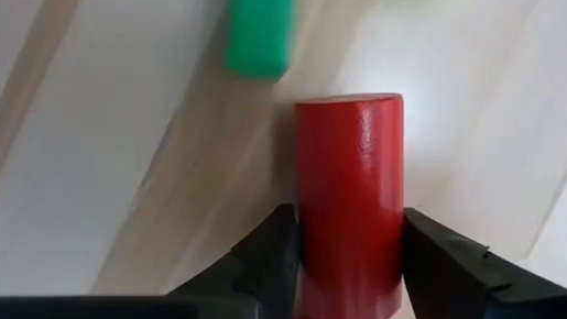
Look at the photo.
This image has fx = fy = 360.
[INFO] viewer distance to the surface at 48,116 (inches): 4
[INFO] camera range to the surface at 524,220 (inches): 5
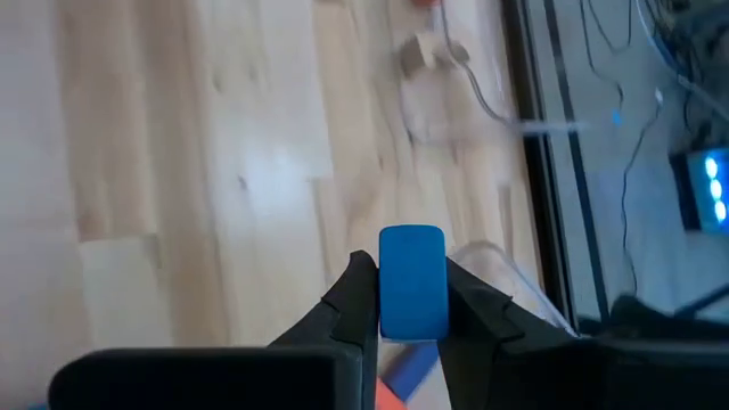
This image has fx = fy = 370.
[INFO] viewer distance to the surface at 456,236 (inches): 14
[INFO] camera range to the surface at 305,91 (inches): 12
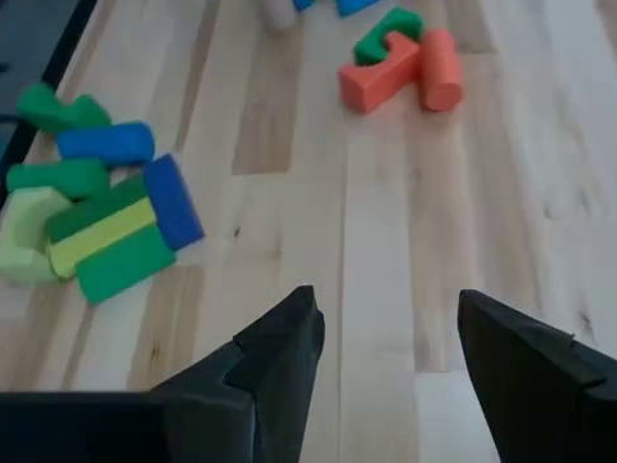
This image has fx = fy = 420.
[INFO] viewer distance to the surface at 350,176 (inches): 12
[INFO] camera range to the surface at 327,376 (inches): 10
